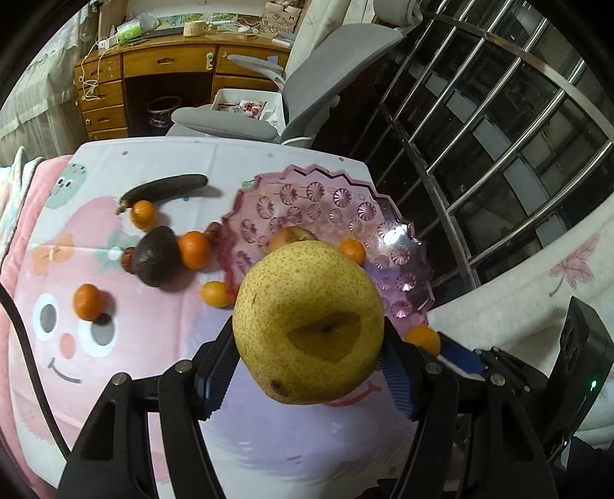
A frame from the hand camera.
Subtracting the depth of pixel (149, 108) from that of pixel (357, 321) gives -911mm.
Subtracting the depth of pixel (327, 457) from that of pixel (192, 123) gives 162mm.
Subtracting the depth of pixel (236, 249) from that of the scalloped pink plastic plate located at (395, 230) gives 96mm.
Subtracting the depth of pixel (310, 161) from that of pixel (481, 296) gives -220mm.
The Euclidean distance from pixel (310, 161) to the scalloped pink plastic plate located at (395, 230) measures 222mm.
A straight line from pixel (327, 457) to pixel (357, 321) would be 253mm long.
